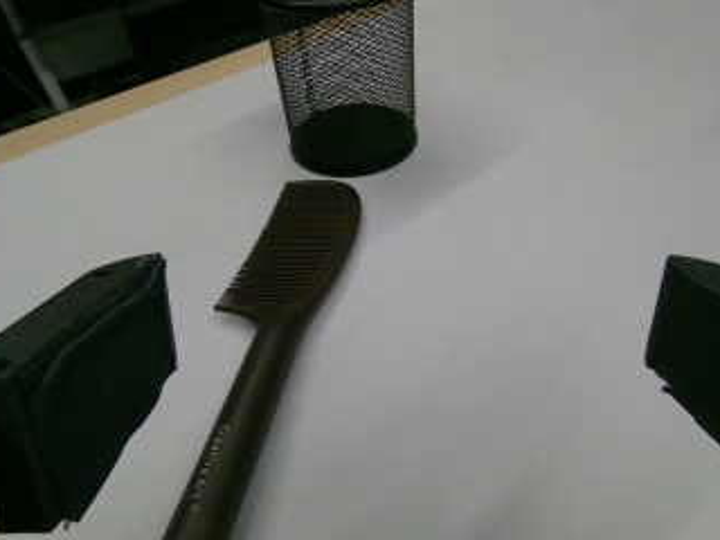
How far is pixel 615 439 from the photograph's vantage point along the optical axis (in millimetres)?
168

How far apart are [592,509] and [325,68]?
0.225 m

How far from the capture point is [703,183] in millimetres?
263

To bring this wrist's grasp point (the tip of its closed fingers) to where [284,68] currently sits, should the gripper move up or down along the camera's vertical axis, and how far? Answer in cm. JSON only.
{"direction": "up", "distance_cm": 11.0}

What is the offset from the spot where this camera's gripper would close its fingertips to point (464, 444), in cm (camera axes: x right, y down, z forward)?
(2.4, 6.0, 6.1)

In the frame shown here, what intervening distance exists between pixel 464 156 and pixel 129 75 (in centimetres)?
186.2

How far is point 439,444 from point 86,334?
0.441ft

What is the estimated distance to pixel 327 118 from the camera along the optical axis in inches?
10.67

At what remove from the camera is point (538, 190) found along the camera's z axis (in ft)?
0.886

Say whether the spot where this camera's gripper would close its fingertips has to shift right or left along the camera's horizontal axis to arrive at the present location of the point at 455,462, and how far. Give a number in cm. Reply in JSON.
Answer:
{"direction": "right", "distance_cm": 2.0}

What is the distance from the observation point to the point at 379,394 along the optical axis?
0.190 metres

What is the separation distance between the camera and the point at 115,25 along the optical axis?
1.460 metres

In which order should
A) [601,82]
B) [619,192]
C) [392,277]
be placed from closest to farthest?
[392,277]
[619,192]
[601,82]

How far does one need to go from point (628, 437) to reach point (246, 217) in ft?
0.692

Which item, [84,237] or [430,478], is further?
[84,237]

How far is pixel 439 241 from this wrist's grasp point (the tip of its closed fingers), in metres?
0.140

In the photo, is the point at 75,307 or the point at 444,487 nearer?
the point at 75,307

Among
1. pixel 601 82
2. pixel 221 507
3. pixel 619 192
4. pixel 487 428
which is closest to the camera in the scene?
pixel 221 507

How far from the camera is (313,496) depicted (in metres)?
0.164

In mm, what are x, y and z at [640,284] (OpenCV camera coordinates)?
(127, 7, 216)

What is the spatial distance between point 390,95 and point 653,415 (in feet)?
0.654

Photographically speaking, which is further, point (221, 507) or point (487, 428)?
point (487, 428)

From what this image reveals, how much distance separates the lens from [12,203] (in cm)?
30.5

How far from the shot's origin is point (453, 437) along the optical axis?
17.5 centimetres

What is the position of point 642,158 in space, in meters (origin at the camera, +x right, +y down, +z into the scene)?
(0.168, -0.066, 0.283)

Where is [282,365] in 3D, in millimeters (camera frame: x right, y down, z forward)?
(-30, 37, 190)

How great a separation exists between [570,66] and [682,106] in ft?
0.298
